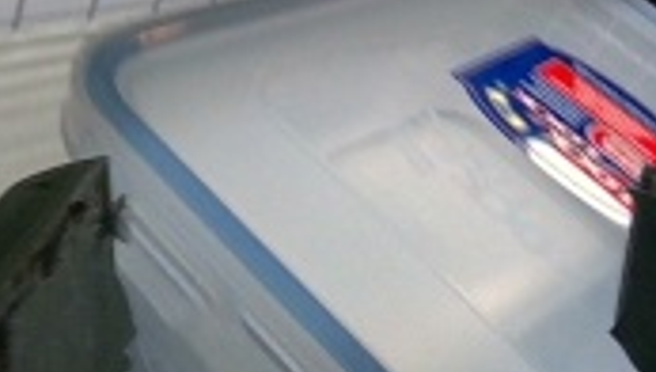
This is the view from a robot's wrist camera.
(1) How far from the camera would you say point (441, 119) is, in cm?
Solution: 16.3 cm
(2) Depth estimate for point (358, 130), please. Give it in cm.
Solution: 15.1 cm
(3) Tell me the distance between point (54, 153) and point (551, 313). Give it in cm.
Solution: 13.4 cm
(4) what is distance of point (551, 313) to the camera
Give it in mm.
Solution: 135 mm
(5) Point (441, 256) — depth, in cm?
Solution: 13.6 cm
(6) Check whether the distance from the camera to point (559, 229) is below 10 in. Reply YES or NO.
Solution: YES
